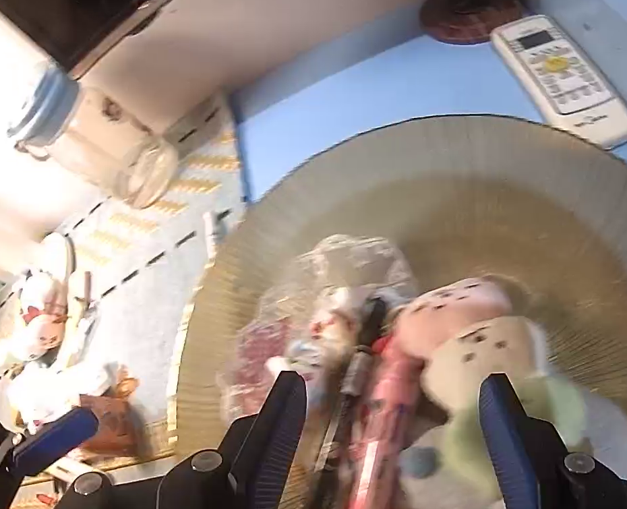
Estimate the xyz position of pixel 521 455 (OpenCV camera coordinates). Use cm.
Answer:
(4.1, 4.1, 7.0)

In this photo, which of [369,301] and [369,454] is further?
[369,301]

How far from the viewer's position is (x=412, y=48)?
1.016 ft

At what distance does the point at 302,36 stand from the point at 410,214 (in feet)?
0.780

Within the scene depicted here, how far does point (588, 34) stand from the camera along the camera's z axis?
0.662ft

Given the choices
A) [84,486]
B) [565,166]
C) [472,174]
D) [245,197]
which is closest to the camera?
[84,486]

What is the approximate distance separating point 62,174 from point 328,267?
37.2 cm

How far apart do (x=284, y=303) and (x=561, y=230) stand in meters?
0.155

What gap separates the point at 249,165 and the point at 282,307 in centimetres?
15.2

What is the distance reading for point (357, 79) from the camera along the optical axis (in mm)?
324

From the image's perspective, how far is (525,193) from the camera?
0.183 meters

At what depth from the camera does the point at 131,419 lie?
1.038ft

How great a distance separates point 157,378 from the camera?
314 mm

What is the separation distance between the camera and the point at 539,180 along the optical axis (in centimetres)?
17.4

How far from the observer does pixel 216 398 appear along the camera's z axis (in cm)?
21.4

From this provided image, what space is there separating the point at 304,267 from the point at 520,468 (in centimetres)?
17.8

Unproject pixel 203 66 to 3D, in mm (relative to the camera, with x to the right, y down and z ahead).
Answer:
(-112, -180, 366)

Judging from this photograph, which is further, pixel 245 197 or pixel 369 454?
pixel 245 197

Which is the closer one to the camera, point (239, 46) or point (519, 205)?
point (519, 205)

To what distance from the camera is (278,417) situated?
9.6 cm

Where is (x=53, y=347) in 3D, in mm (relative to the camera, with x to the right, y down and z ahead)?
(-292, 95, 387)

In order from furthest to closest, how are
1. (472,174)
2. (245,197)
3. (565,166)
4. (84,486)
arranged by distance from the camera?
(245,197)
(472,174)
(565,166)
(84,486)

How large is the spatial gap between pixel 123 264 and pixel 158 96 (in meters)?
0.170
